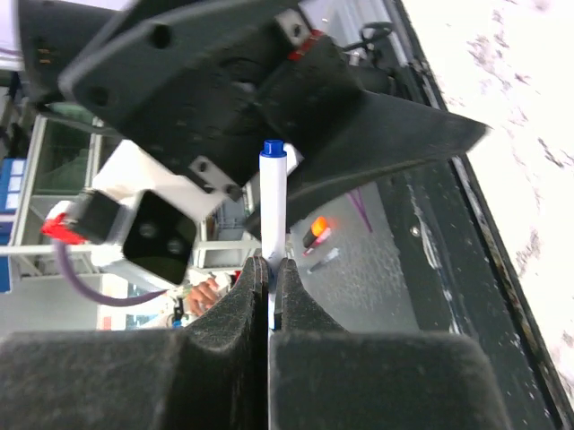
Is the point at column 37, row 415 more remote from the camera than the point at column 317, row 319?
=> No
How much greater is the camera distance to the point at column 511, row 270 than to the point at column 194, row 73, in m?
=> 0.153
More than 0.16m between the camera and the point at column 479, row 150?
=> Yes
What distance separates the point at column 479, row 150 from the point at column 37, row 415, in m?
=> 0.368
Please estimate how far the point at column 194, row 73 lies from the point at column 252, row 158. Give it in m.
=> 0.050
